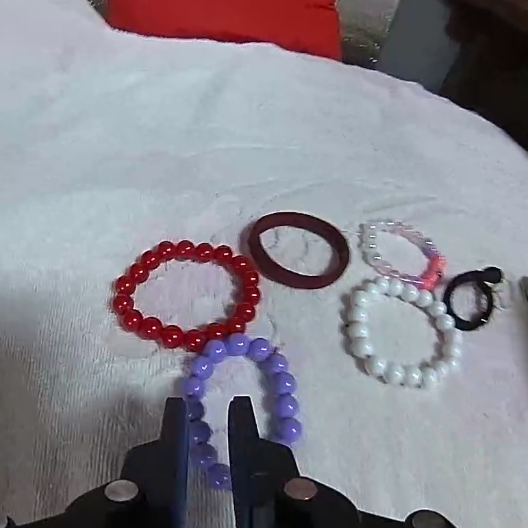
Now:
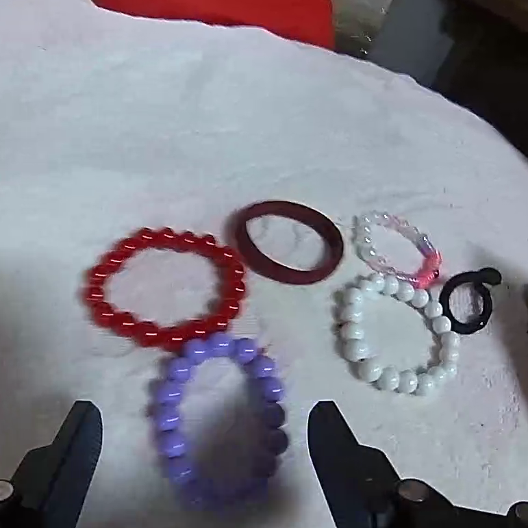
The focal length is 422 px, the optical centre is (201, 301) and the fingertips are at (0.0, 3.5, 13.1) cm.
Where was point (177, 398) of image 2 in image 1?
[199, 393]
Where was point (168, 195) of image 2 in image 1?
[185, 210]
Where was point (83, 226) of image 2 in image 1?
[107, 241]
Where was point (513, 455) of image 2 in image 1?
[517, 449]
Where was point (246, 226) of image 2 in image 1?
[259, 237]
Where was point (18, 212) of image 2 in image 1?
[46, 230]
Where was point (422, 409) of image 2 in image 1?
[426, 401]
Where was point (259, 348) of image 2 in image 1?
[273, 347]
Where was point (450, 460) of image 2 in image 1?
[452, 452]
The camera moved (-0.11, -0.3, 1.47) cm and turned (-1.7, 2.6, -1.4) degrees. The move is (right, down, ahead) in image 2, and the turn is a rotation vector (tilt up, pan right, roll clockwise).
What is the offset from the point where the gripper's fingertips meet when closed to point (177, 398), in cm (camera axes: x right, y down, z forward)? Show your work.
In image 1: (199, 393)
Lens distortion: small
Without the rotation = (199, 393) rotated by (1.7, -2.6, 1.4) degrees = (178, 380)
Shift in y = 380 − 398 = -18 px
Pixels from centre = 380 − 301 = 79 px
Depth = (focal length × move down − pixels from centre × move ahead) ÷ shift = (422 × (-0.3) − 79 × 1.47) ÷ (-18) = (-126.6 − 116.13) ÷ (-18) = -242.73 ÷ (-18) = 13.5 cm
Right of the camera = (x − centre x) × depth ÷ focal length = (177 − 201) × 13.5 ÷ 422 = -0.8 cm
Down from the camera = (y − centre y) × depth ÷ focal length = (398 − 301) × 13.5 ÷ 422 = 3.1 cm
Offset = (right, down, depth) − fingertips = (-0.8, 3.1, 13.5) − (0.0, 3.5, 13.1) = (-0.8, -0.4, 0.4) cm
Would closing now pinch that exact spot? maybe
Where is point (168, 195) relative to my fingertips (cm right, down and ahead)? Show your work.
In image 1: (185, 210)
Lens distortion: small
Without the rotation = (185, 210) rotated by (1.7, -2.6, 1.4) degrees = (168, 196)
Shift in y = 196 − 195 = 1 px, too small to triangulate
Estimated depth ≈ 20.1 cm
Right of the camera ≈ -1.6 cm
Down from the camera ≈ -5.2 cm
Offset = (right, down, depth) − fingertips = (-1.6, -5.2, 20.1) − (0.0, 3.5, 13.1) = (-1.6, -8.7, 7.0) cm
Would closing now pinch that exact spot? no
